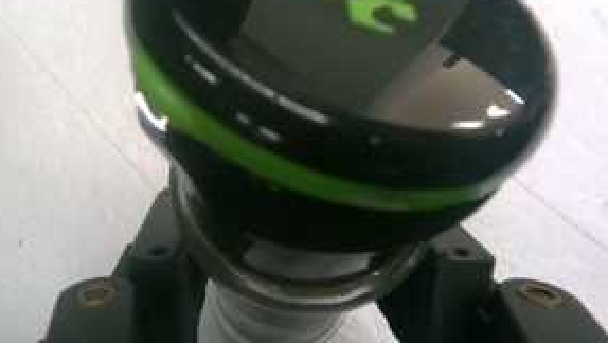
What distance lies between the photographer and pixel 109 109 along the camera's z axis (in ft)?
0.55

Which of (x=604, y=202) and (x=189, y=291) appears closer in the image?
(x=189, y=291)

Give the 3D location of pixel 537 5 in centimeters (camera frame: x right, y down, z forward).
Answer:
(9.5, -6.8, 20.4)

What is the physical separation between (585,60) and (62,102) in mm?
202

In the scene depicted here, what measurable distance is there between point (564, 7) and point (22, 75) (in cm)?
22.1

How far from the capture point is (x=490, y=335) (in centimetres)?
7.3

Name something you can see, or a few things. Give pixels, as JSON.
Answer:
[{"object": "jar", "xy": [340, 75]}]

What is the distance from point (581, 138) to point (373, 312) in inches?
3.94

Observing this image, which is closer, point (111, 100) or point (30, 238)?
point (30, 238)

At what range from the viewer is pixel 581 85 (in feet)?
0.61

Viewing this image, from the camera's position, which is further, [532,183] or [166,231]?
[532,183]

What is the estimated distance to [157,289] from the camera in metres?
0.07

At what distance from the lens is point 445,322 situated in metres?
0.08

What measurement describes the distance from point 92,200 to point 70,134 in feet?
0.10

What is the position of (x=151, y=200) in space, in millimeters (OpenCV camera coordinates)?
(-52, 10, 151)

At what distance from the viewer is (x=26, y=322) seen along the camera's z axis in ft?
0.43

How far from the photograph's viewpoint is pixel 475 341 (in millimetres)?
78

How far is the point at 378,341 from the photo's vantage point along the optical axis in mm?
138
